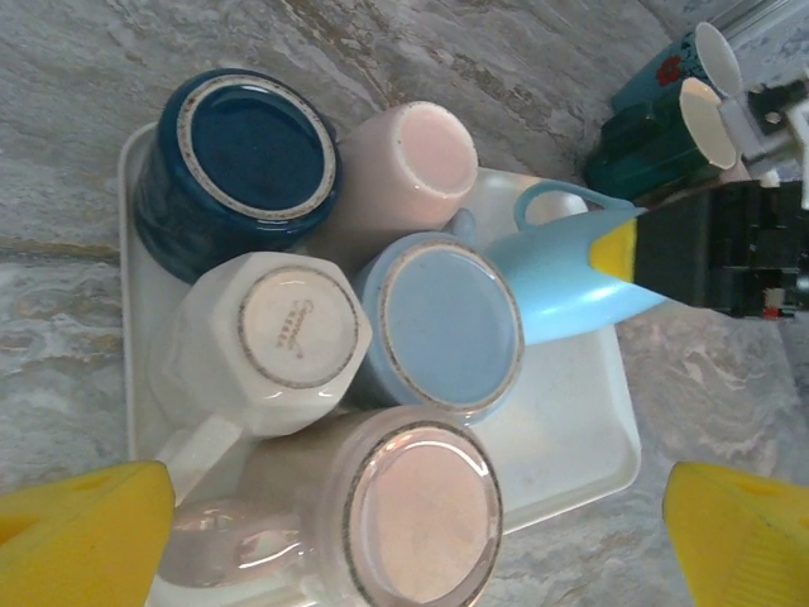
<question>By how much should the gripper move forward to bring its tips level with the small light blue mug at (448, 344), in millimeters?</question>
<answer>About 149 millimeters.</answer>
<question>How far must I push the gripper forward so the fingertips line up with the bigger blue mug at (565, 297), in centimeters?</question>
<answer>It's 20 centimeters.</answer>
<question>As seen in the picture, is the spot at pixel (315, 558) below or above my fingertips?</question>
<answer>The spot at pixel (315, 558) appears below the fingertips in the picture.</answer>
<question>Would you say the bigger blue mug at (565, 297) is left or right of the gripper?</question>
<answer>Easy: right.</answer>
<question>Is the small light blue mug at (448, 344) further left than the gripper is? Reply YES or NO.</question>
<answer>NO</answer>
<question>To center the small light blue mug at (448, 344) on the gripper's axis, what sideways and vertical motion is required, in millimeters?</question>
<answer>You'd move 16 millimeters to the right and 55 millimeters down.</answer>
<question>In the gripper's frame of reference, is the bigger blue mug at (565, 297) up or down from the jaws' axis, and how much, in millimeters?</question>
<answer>The up/down offset of the bigger blue mug at (565, 297) from the tool axis, in gripper coordinates, is 54 millimeters down.</answer>
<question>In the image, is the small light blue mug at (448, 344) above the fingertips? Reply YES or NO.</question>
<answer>YES.</answer>
